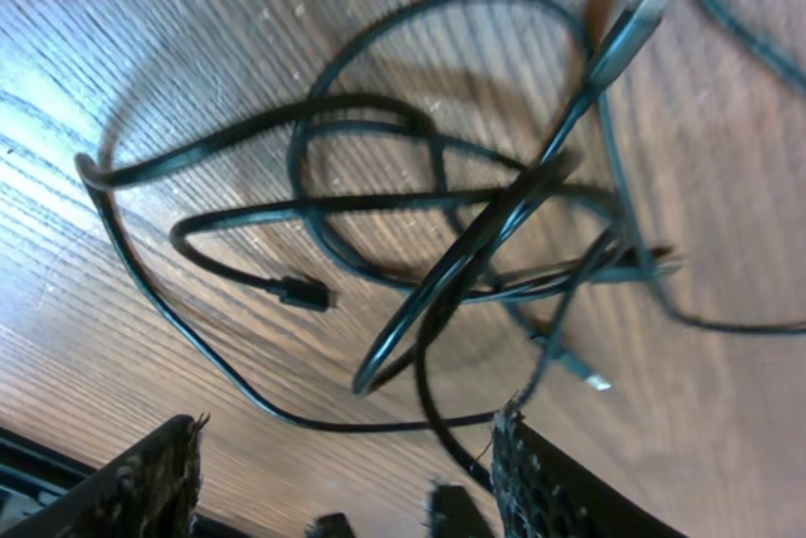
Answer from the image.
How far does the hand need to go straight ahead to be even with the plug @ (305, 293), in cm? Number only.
11.7

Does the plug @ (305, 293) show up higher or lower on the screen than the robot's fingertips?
higher

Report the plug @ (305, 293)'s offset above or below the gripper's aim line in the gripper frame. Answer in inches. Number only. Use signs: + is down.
1.2

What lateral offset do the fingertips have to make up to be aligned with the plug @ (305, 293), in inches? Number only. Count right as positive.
-0.8

